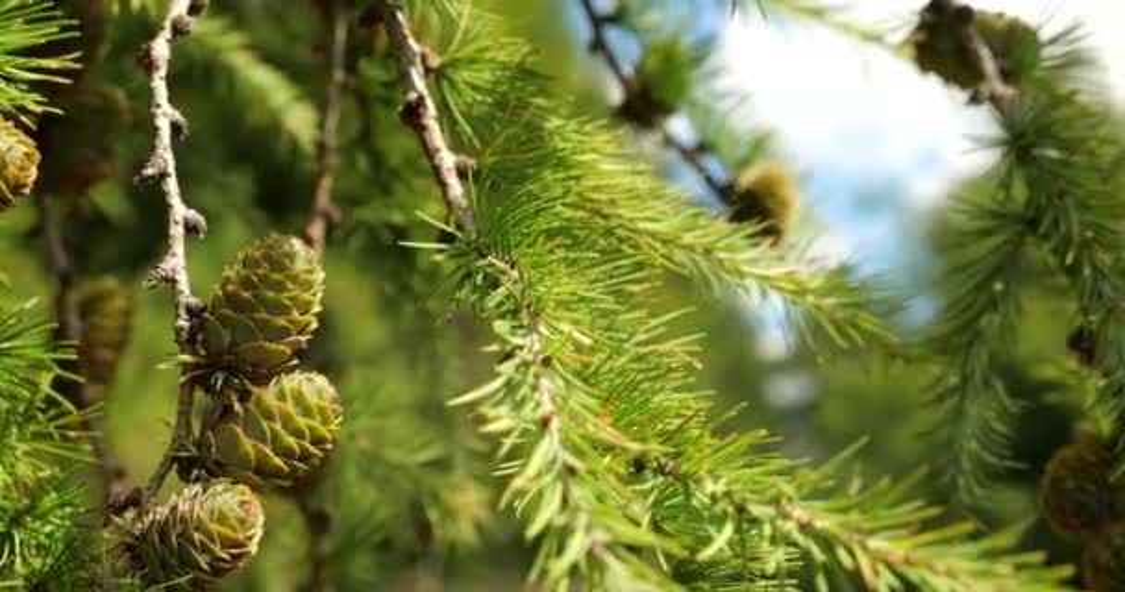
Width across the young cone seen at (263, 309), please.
The young cone seen at (263, 309) has a width of 0.020 m.

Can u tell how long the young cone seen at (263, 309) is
The actual length of the young cone seen at (263, 309) is close to 0.028 m.

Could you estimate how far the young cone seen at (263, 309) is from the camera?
The camera is separated from the young cone seen at (263, 309) by 0.388 m.

